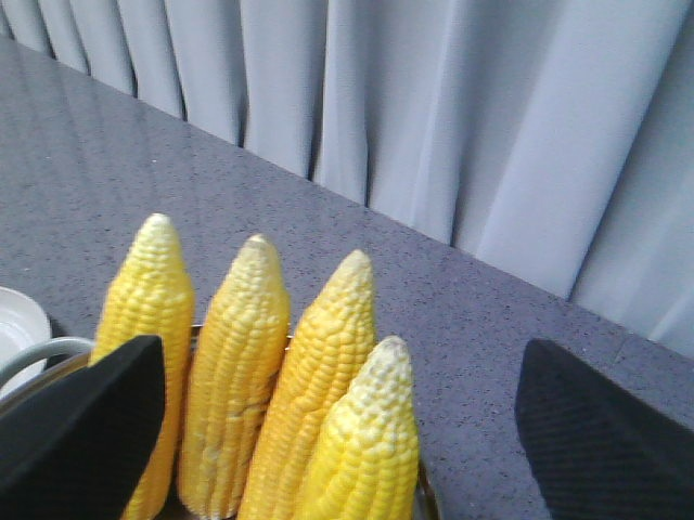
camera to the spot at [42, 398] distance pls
8.7 centimeters
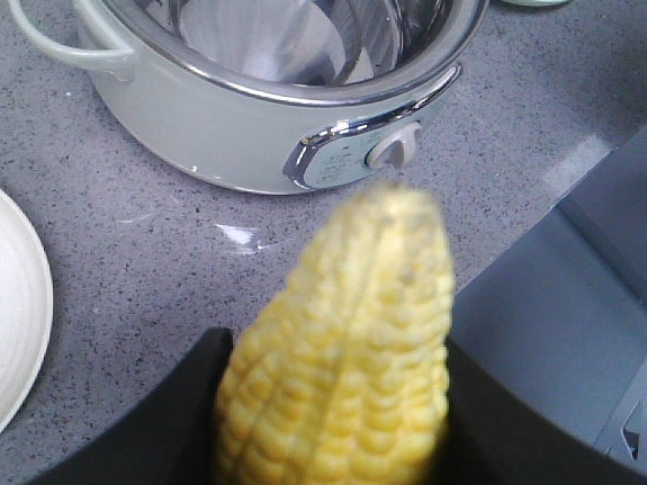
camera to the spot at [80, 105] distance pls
37.4 centimeters
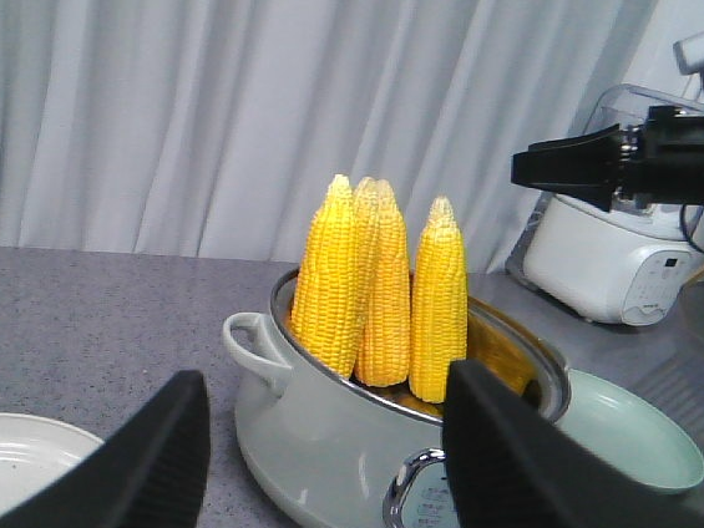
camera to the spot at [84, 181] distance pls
71.0 centimeters
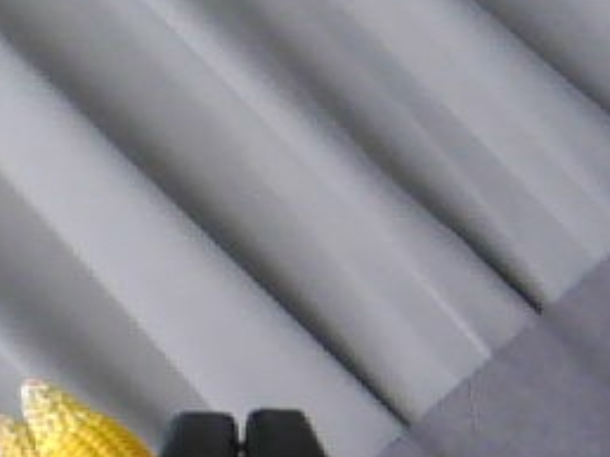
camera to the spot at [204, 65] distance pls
79.2 centimeters
